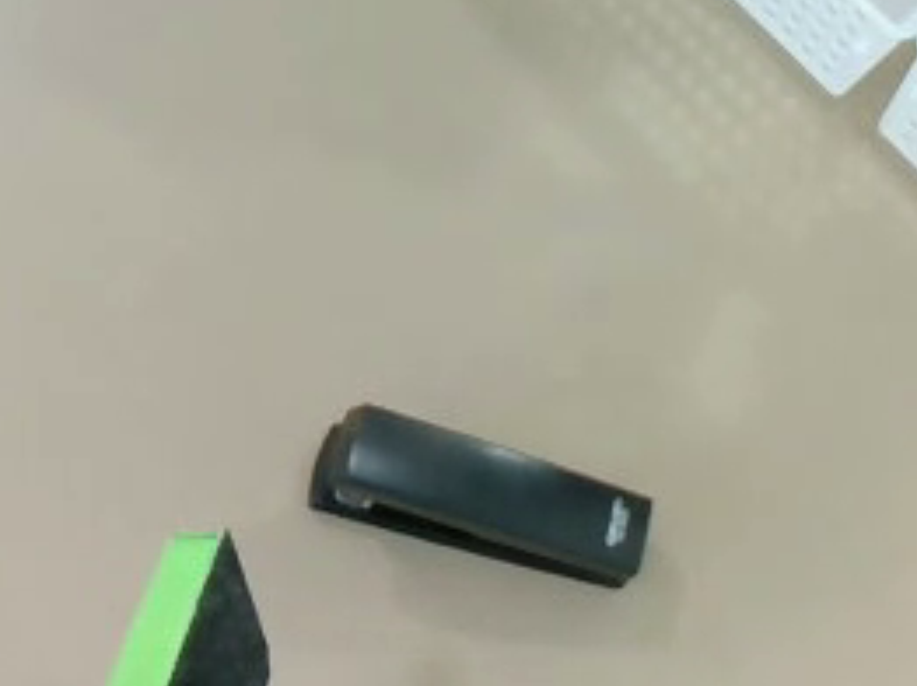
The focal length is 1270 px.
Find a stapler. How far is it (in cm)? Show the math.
Pixel: (481, 498)
Opposite edges: (321, 451), (645, 542)
Apparent size = √((645 − 321)² + (542 − 451)²) = 337 px
True size ≈ 11.6 cm
Depth = focal length × true size ÷ apparent size = 1270 × 11.6 ÷ 337 = 43.7 cm
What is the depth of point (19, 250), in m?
0.475
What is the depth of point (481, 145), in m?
0.522
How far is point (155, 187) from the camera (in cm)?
49.5
